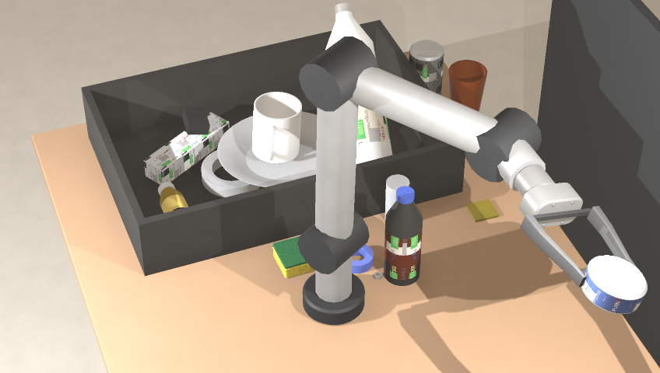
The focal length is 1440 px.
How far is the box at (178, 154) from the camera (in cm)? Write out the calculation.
Real size ≈ 18.9 cm
Opposite edges: (147, 177), (227, 120)
Size in pixels = √((227 - 147)² + (177 - 120)²) = 98 px
Distance = focal length · real size / size in pixels = 1440 · 18.9 / 98 = 277.7 cm
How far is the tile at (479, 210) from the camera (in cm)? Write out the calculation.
Real size ≈ 4.6 cm
Opposite edges: (470, 213), (494, 207)
Size in pixels = √((494 - 470)² + (213 - 207)²) = 25 px
Distance = focal length · real size / size in pixels = 1440 · 4.6 / 25 = 265.0 cm
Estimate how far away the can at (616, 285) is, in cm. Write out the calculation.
Real size ≈ 8.2 cm
Opposite edges: (585, 270), (642, 298)
Size in pixels = √((642 - 585)² + (298 - 270)²) = 64 px
Distance = focal length · real size / size in pixels = 1440 · 8.2 / 64 = 184.5 cm
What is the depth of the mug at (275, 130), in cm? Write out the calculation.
Real size ≈ 13.1 cm
Opposite edges: (274, 163), (278, 92)
Size in pixels = √((278 - 274)² + (163 - 92)²) = 71 px
Distance = focal length · real size / size in pixels = 1440 · 13.1 / 71 = 265.7 cm
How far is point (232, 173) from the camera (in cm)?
256.7
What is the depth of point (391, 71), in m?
2.793
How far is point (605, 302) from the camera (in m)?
1.907
